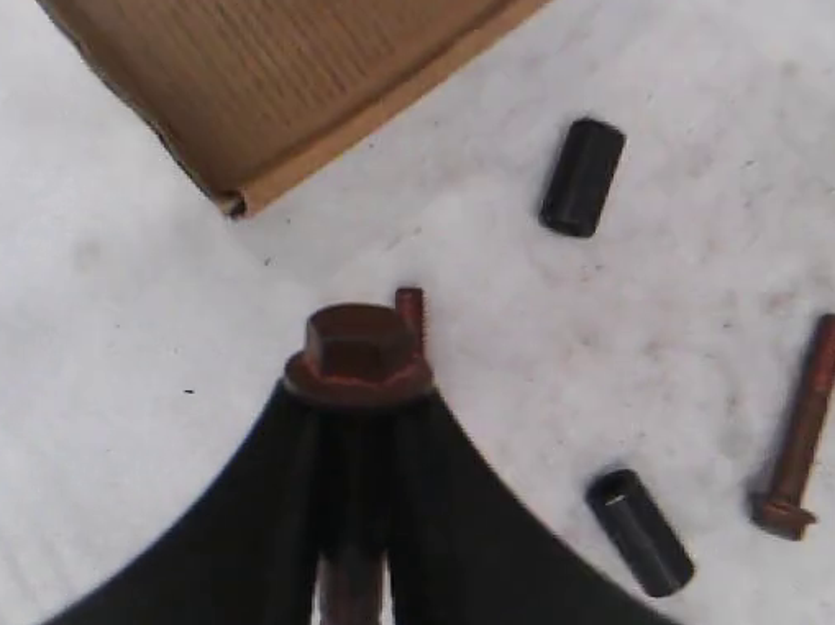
width (the sleeve at <584, 177>) - 17 mm
the sleeve at <584, 177> distance to camera - 250 mm
estimated 3D distance, the sleeve at <584, 177> to the bolt at <360, 348> - 168 mm
the sleeve at <584, 177> longest dimension - 36 mm
